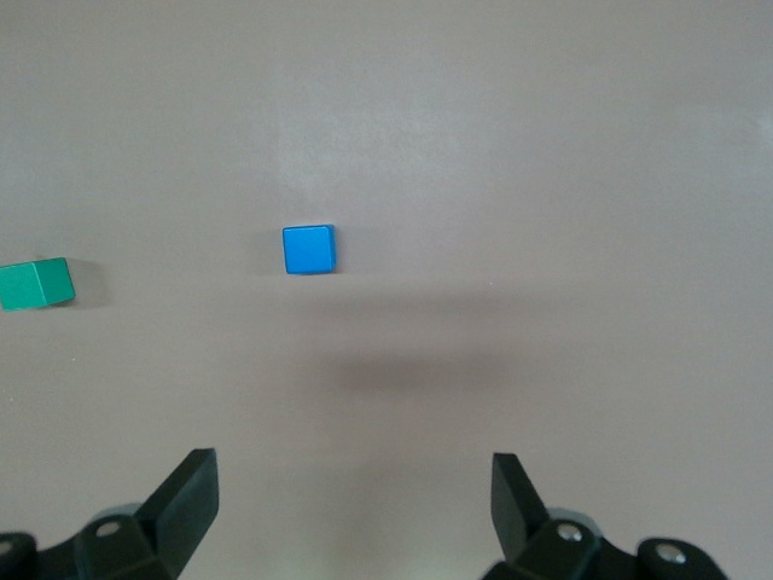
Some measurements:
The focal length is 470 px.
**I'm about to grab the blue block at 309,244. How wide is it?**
0.054 metres

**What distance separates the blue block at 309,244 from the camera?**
0.498 metres

